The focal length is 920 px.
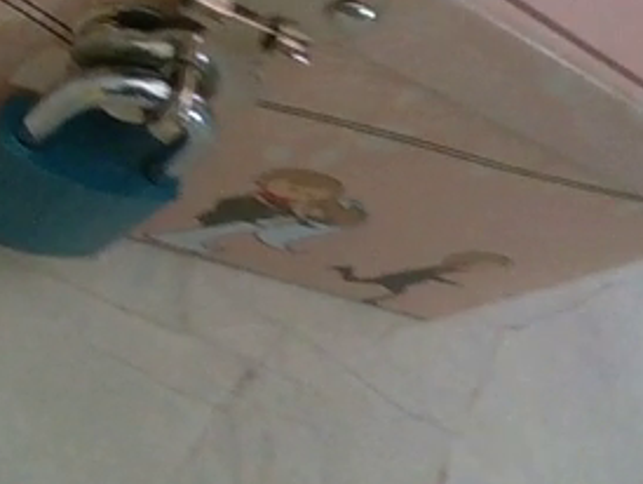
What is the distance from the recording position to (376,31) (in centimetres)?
9.8

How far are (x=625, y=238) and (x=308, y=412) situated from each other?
0.066 meters

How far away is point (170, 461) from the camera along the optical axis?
154 millimetres

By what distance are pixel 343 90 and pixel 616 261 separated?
8.0 cm

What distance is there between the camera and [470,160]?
5.23 inches

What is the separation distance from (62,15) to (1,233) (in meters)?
0.036

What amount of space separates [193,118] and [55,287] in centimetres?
5.6

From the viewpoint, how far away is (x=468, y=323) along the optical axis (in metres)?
0.222

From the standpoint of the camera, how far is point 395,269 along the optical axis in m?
0.175

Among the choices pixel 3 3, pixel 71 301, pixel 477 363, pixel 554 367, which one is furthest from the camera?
pixel 554 367

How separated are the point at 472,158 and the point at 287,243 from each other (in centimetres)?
4.3

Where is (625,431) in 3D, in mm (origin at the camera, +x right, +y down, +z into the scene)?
(81, 50, 257)

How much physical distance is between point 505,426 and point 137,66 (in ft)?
0.491

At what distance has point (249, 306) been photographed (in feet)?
0.574

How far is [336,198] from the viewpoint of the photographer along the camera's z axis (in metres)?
0.145

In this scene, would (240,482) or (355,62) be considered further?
(240,482)

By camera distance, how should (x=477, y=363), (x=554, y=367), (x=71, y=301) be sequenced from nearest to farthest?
1. (x=71, y=301)
2. (x=477, y=363)
3. (x=554, y=367)

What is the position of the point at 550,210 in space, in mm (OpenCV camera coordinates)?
(36, -5, 149)

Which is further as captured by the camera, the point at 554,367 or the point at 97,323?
the point at 554,367

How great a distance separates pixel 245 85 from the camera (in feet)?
0.363

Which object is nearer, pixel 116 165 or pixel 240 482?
pixel 116 165

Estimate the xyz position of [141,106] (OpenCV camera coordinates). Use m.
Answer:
(-0.020, -0.015, 0.101)

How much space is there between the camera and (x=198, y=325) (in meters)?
0.165
